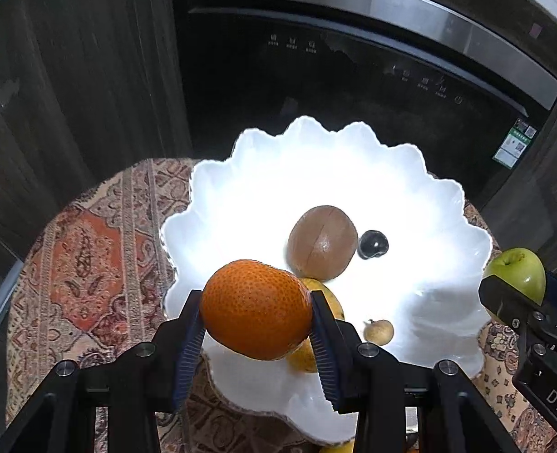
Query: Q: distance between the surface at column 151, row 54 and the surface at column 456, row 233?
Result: 52.1 centimeters
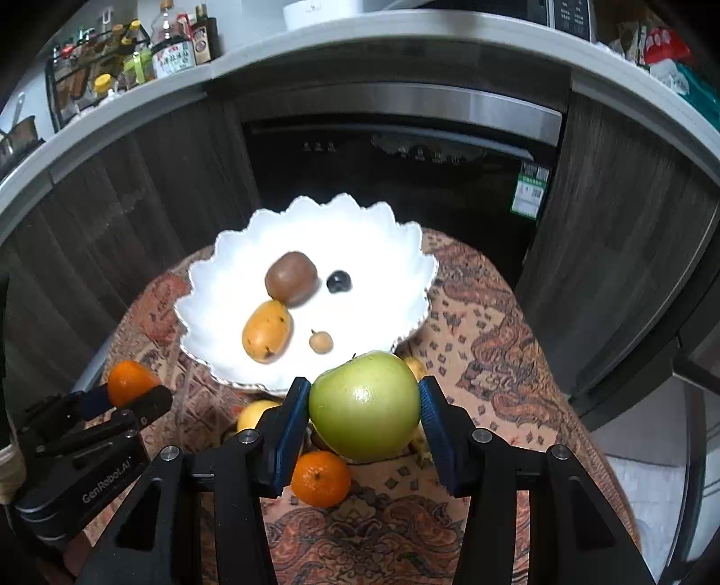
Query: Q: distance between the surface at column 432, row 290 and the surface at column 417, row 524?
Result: 25.9 centimeters
